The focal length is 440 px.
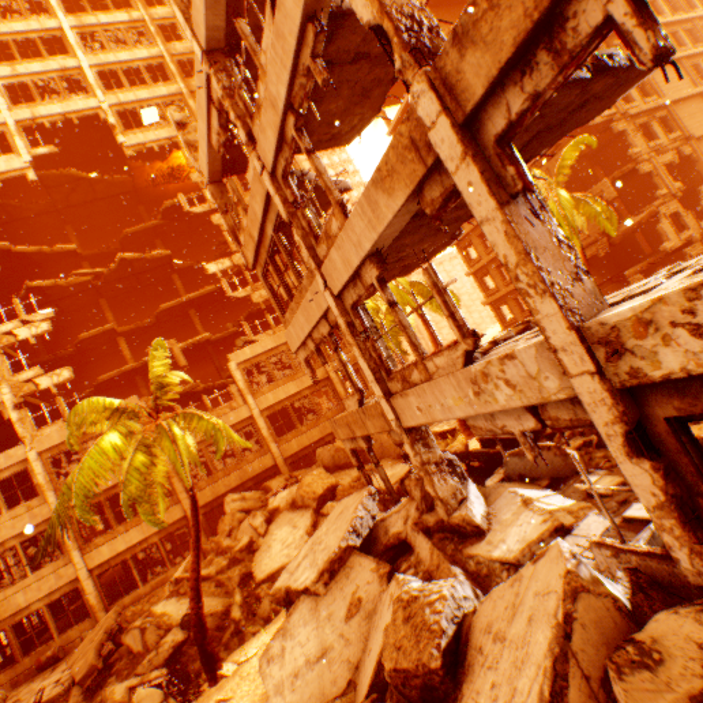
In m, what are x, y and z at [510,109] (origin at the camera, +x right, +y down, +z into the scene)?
(1.46, -2.23, 3.83)

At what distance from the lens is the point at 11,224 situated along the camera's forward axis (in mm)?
28627

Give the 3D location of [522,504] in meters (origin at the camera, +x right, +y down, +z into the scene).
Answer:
(3.12, 2.76, 7.96)

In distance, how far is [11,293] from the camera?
30.9 m

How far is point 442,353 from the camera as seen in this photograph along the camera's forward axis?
6.59 metres

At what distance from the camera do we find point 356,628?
27.0 ft

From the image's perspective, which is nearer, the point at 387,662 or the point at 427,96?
the point at 427,96

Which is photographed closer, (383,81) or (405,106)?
(383,81)

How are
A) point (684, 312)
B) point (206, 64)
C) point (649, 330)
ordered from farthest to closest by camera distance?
point (206, 64), point (649, 330), point (684, 312)

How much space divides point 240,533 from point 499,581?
16.1 metres

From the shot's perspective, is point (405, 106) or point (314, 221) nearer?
point (314, 221)

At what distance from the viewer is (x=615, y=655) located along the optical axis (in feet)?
11.2

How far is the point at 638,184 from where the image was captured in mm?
33000

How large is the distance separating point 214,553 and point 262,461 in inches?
226

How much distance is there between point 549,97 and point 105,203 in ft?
113

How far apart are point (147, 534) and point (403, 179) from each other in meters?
22.8

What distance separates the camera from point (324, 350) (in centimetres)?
2718

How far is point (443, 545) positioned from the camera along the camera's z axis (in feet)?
28.0

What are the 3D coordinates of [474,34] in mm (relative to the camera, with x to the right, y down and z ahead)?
(1104, -2829, 3694)

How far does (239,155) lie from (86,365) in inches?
1022

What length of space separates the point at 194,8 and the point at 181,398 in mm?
22523

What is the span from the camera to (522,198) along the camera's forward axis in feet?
14.2

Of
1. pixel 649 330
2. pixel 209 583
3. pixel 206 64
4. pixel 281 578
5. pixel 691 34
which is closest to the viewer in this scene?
pixel 649 330
